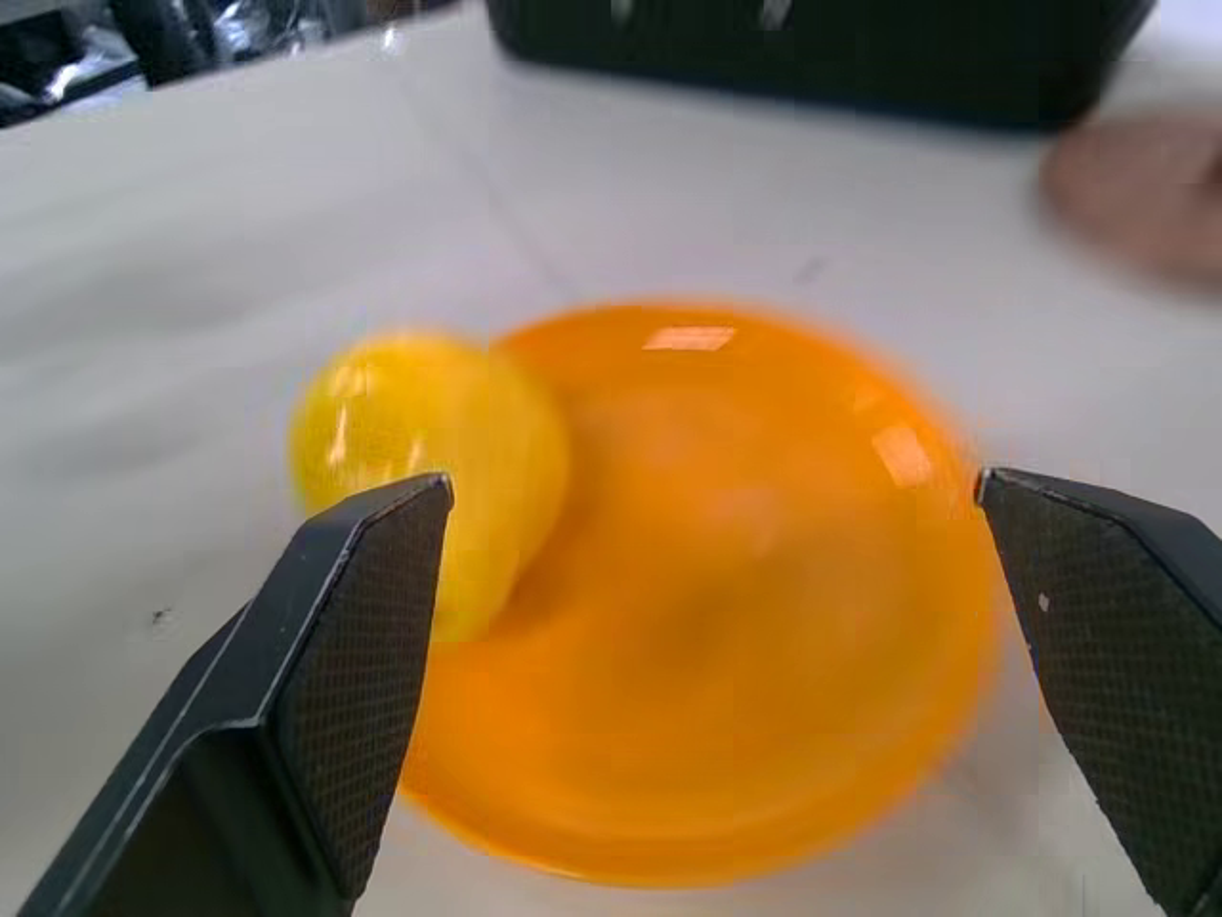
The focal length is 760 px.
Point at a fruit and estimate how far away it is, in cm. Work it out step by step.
Pixel: (405, 405)
Edge pixels: (337, 358), (531, 558)
Apparent span = √((531 − 337)² + (558 − 358)²) = 279 px
True span ≈ 7.8 cm
Depth = focal length × true span ÷ apparent span = 760 × 7.8 ÷ 279 = 21.2 cm
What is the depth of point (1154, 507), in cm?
7.7
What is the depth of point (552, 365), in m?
0.284
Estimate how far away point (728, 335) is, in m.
0.285
